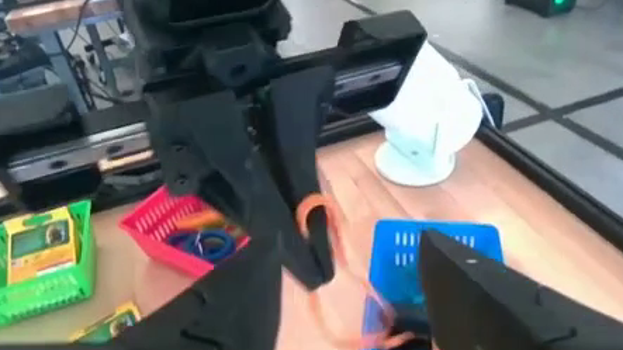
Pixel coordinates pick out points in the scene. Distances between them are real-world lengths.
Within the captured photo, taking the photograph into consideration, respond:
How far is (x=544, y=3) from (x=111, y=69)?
2887mm

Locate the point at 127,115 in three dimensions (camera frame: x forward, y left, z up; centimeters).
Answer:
(18.1, 7.3, 2.4)

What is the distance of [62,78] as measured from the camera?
5.946 ft

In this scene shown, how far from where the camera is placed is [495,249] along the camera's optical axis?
16.15 inches

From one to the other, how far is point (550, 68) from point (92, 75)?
2461 millimetres

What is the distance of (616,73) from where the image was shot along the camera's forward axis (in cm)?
238.0

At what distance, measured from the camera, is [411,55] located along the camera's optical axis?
218mm

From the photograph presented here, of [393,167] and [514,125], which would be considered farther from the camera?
[514,125]

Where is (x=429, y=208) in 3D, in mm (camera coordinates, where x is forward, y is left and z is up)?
(539, -140, -40)

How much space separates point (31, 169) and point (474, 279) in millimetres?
161

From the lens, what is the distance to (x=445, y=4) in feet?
11.789

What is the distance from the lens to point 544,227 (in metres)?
0.493

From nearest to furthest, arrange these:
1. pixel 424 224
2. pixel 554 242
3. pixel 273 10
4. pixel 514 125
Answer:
pixel 273 10
pixel 424 224
pixel 554 242
pixel 514 125

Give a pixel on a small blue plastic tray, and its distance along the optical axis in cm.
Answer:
(395, 257), 46.3 cm

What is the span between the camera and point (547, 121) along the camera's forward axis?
6.937ft

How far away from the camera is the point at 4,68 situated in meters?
1.796

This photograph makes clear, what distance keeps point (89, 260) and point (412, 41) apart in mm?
427

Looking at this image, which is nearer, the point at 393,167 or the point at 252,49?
the point at 252,49
